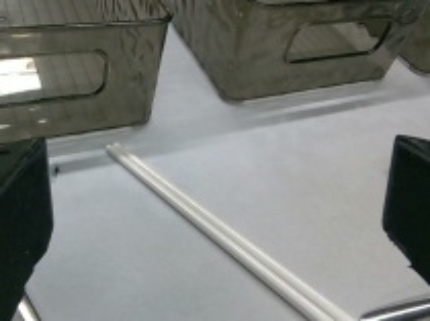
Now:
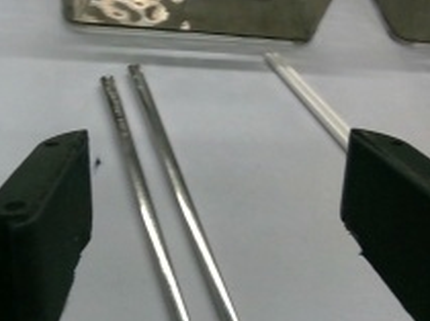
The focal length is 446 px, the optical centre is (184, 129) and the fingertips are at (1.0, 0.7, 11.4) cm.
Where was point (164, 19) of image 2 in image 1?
out of view
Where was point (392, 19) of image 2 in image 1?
[219, 82]
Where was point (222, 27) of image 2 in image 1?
[55, 129]
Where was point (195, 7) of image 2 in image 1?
[21, 117]
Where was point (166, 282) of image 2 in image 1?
out of view
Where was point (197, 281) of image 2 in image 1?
out of view
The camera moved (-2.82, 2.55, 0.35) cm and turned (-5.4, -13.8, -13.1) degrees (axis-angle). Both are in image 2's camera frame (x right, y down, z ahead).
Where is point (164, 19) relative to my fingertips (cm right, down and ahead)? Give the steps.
In image 1: out of view, so can't triangulate
Depth by eye ≈ 24.8 cm
Right of the camera = (x - centre x) · depth / focal length = (164 - 184) · 24.8 / 446 = -1.1 cm
Down from the camera = (y - centre y) · depth / focal length = (19 - 129) · 24.8 / 446 = -6.1 cm
From the fingertips = (right, down, depth) - fingertips = (-1.1, -6.1, 24.8) - (1.0, 0.7, 11.4) = (-2.1, -6.8, 13.4) cm
Would closing now pinch that exact spot? no
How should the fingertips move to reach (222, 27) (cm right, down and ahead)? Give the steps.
In image 1: (55, 129)
Lens distortion: small
Without the rotation = (55, 129) rotated by (5.4, 13.8, 13.1) degrees = (172, 71)
Parallax in x = 172 - 222 = -50 px
Pixels from centre = 172 - 184 = -12 px
Depth = (focal length · move right - pixels from centre · move ahead) / parallax = (446 · (-2.82) - (-12) · 0.35) / (-50) = (-1257.72 - (-4.2)) / (-50) = -1253.52 / (-50) = 25.1 cm
Right of the camera = (x - centre x) · depth / focal length = (222 - 184) · 25.1 / 446 = 2.1 cm
Down from the camera = (y - centre y) · depth / focal length = (27 - 129) · 25.1 / 446 = -5.7 cm
From the fingertips = (right, down, depth) - fingertips = (2.1, -5.7, 25.1) - (1.0, 0.7, 11.4) = (1.1, -6.4, 13.7) cm
Would closing now pinch that exact spot? no
